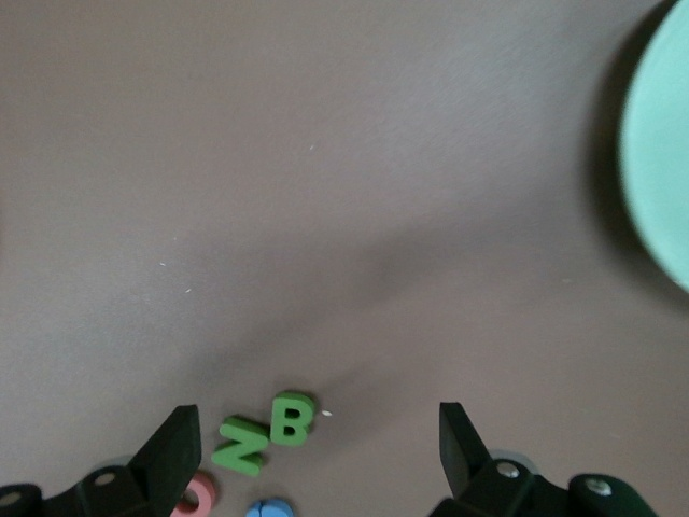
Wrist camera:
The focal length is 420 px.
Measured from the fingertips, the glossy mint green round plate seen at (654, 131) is 22.0 centimetres away.
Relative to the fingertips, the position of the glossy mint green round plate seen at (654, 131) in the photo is higher.
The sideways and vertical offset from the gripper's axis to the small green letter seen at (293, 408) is 2.0 centimetres left and 3.7 centimetres down.
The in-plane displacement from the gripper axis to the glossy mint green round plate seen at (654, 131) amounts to 17.2 centimetres right and 12.0 centimetres up.
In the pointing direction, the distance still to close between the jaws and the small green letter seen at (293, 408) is 7.9 centimetres.
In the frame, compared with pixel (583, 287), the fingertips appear lower.
